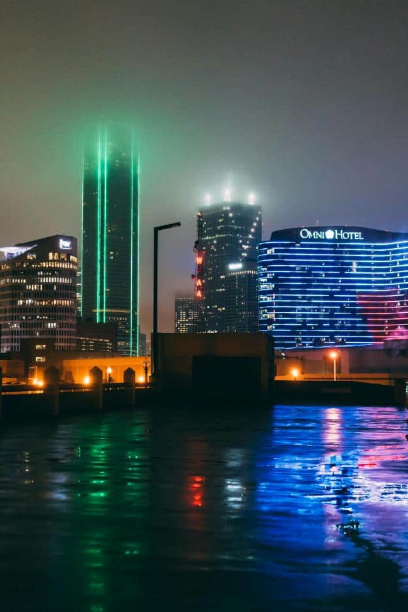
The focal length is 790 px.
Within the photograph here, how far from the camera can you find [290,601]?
25.8 ft

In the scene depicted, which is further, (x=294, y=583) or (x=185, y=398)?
(x=185, y=398)

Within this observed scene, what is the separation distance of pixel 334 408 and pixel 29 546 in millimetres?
43775

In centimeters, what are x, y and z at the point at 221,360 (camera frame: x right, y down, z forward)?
(142, 442, 6381)

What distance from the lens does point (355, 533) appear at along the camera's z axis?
37.0ft

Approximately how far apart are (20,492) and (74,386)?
32276 millimetres

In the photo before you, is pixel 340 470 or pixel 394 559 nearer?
pixel 394 559

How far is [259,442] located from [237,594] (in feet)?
60.9

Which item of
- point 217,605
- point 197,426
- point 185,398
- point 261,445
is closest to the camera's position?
point 217,605

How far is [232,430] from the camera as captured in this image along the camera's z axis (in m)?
32.1

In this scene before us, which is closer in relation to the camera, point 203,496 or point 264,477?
point 203,496

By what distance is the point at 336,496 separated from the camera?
14719 mm

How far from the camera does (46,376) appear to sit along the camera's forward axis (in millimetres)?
39969

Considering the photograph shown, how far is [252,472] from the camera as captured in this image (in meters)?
18.5

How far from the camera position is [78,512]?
42.8 ft

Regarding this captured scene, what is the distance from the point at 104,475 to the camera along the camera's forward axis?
17906 mm

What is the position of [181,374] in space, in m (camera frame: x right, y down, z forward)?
(-1.77, 5.46, 63.16)

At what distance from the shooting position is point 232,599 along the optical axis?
25.9 feet

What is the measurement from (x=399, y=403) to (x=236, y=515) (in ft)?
168

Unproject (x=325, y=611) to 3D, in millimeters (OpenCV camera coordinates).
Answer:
(1151, 2896, 7512)

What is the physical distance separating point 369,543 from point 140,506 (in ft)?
15.1

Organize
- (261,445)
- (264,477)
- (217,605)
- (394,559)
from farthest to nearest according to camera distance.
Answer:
1. (261,445)
2. (264,477)
3. (394,559)
4. (217,605)

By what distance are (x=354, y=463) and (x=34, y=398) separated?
78.0 ft
